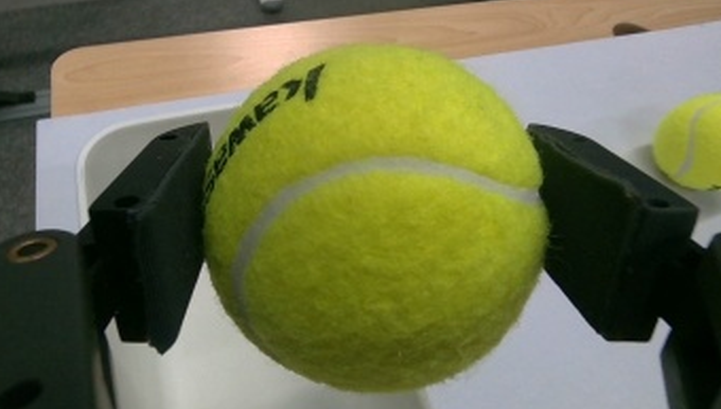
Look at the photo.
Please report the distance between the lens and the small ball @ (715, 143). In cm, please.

Somewhere near 30.4 centimeters.

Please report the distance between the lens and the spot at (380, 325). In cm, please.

Somewhere near 7.7 centimeters.

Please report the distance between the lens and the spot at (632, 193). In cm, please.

Somewhere near 7.9 centimeters.

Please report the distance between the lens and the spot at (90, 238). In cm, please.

Somewhere near 7.5 centimeters.

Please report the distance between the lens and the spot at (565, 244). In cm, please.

Somewhere near 9.6 centimeters.

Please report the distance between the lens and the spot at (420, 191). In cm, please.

Somewhere near 7.4 centimeters.

